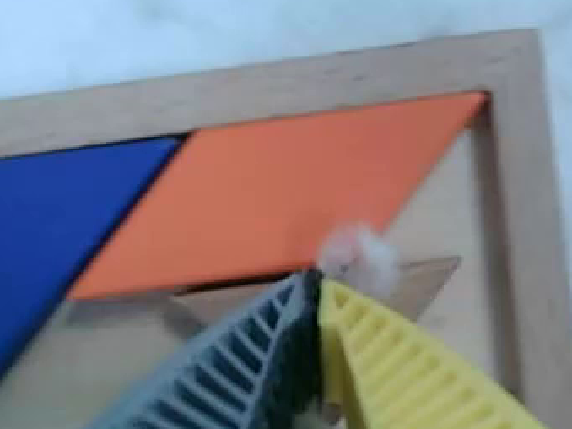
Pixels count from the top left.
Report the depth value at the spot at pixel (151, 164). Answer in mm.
The spot at pixel (151, 164) sits about 129 millimeters away.
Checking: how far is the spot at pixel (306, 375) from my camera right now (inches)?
I'd say 4.7 inches.
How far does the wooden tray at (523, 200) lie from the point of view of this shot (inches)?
Around 4.9 inches.
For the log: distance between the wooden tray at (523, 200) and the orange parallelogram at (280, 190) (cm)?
Roughly 4.1 centimeters.
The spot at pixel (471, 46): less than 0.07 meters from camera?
no
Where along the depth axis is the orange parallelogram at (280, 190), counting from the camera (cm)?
Approximately 12.6 centimeters.
